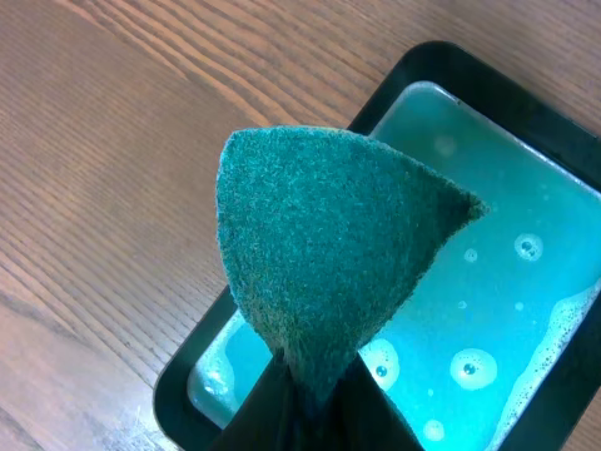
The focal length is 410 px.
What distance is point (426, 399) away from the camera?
0.786 ft

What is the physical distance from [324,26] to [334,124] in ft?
0.240

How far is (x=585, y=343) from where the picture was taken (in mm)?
224

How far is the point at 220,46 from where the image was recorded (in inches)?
11.38

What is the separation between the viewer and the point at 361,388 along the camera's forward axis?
7.1 centimetres

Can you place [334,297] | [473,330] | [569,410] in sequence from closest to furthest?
[334,297], [569,410], [473,330]

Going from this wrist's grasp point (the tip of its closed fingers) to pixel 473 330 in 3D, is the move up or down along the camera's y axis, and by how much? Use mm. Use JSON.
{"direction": "down", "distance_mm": 30}

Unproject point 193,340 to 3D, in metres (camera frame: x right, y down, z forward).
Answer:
(-0.061, 0.065, 0.233)

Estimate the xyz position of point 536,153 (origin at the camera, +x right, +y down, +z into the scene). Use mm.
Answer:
(153, -47, 257)

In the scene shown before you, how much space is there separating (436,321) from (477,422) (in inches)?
2.48

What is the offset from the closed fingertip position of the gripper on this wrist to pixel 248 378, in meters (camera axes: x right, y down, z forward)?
(-0.034, 0.059, 0.153)

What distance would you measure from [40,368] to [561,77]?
39.4 centimetres

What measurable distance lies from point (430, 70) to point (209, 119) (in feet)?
0.492

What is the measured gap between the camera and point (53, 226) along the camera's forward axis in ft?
0.910

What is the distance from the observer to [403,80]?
264 millimetres

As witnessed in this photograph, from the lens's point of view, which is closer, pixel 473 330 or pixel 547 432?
pixel 547 432

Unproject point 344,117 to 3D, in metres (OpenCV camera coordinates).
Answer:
(0.030, -0.073, 0.275)

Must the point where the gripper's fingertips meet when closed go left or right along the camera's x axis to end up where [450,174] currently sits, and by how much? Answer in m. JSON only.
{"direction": "right", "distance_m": 0.094}

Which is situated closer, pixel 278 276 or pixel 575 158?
pixel 278 276

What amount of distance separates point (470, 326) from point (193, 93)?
23.9 cm

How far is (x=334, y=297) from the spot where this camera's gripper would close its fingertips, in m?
0.023

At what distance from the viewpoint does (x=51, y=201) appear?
280mm

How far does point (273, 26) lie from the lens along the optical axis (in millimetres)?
289

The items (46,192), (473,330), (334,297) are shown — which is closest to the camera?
(334,297)

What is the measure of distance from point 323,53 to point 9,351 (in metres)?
0.287

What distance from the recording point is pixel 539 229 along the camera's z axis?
0.819 ft
